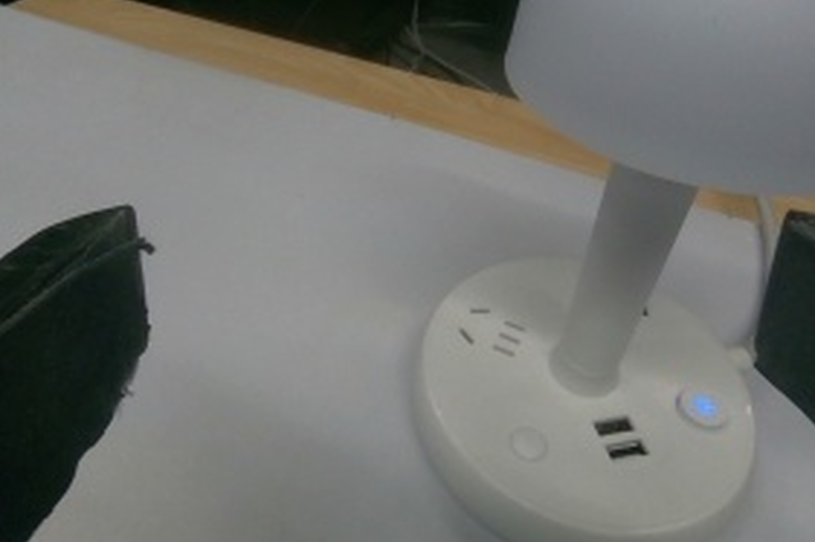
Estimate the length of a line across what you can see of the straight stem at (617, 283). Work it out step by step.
Real size ≈ 2.1 cm
Endpoints: (581, 273), (650, 294)
Size in the image = √((650 − 581)² + (294 − 273)²) = 72 px
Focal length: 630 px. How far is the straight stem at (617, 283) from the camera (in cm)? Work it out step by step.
Distance = focal length × real size / size in the image = 630 × 2.1 / 72 = 18.4 cm
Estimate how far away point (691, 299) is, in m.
0.30
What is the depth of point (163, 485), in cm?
21.5
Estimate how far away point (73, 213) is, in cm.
32.1
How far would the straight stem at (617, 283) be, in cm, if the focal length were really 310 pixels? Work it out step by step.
Distance = focal length × real size / size in the image = 310 × 2.1 / 72 = 9.0 cm
